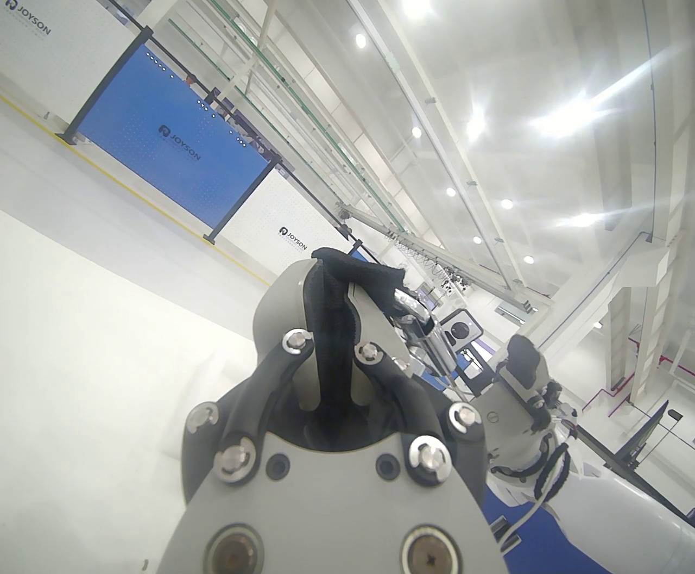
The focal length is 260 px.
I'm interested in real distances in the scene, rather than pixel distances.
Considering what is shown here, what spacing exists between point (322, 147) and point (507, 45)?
377.5cm

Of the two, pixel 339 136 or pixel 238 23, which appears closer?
pixel 238 23

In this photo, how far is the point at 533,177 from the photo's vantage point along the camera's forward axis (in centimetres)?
392.4

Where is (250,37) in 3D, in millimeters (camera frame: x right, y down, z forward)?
(-1482, -4286, 4182)

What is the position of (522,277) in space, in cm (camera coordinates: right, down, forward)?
(374.2, -20.2, 512.0)

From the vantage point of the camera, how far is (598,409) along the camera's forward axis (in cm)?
520.4

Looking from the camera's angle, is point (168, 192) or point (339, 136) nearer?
point (168, 192)

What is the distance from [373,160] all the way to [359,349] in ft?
21.840

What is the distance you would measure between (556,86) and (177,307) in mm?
4525

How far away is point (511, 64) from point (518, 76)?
179 mm

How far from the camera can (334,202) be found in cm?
606.3

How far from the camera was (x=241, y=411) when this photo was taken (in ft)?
0.229

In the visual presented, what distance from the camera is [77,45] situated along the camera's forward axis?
1.816 m

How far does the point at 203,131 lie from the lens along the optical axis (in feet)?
7.955

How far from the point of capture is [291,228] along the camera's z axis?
307.0 centimetres

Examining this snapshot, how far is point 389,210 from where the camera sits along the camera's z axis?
617.9 centimetres

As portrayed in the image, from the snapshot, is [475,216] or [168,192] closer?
[168,192]
